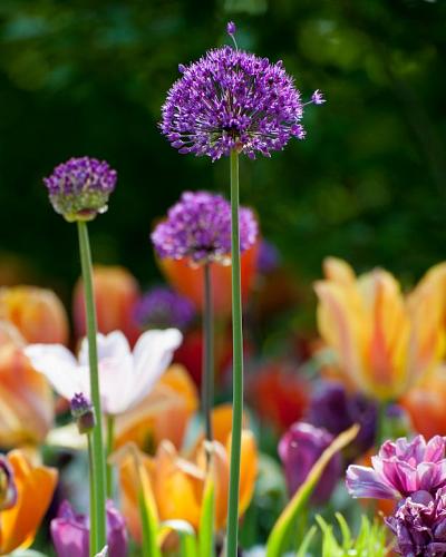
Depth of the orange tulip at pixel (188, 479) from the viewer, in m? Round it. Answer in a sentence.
The camera sees the orange tulip at pixel (188, 479) at a depth of 1.18 m.
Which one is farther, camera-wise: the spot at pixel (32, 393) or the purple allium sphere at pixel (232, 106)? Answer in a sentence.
Between the spot at pixel (32, 393) and the purple allium sphere at pixel (232, 106), the more distant from the lens is the spot at pixel (32, 393).
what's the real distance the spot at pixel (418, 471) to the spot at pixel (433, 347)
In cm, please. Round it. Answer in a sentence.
The distance of the spot at pixel (418, 471) from the spot at pixel (433, 347) is about 46 cm.
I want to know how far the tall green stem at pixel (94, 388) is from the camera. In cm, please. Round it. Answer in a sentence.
The estimated depth of the tall green stem at pixel (94, 388) from the camera is 104 cm.
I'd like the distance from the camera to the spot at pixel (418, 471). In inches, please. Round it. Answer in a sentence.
The camera is separated from the spot at pixel (418, 471) by 38 in.
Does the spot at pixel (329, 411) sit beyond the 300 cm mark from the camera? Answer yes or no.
No
